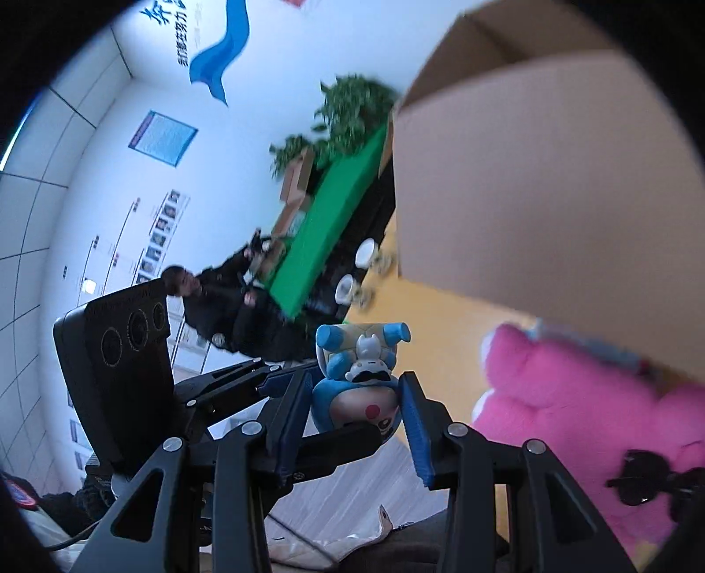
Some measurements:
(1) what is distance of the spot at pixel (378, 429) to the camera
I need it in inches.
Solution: Depth: 4.0 inches.
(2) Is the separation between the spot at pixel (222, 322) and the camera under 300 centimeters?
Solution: yes
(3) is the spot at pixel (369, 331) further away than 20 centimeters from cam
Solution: no
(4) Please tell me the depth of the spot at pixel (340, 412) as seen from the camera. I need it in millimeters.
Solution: I'd estimate 105 millimeters.
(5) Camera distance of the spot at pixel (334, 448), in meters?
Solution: That's 0.096 meters.
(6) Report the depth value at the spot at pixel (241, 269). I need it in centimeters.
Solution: Maybe 148.7 centimeters.
